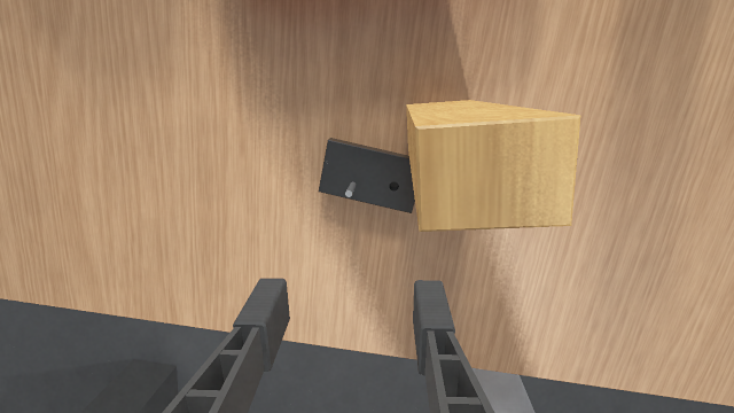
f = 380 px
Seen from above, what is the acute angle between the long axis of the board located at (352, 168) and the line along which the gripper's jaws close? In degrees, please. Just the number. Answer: 13
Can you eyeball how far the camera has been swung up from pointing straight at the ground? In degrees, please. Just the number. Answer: 18
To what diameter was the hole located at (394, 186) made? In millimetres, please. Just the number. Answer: 7
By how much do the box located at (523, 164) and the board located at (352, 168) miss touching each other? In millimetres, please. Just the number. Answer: 5
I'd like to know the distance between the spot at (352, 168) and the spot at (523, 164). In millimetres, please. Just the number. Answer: 179
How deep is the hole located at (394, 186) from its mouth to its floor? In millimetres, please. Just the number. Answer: 10
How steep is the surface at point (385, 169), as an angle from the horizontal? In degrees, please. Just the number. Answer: 0
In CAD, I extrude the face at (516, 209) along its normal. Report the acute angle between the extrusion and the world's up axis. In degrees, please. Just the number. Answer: 0
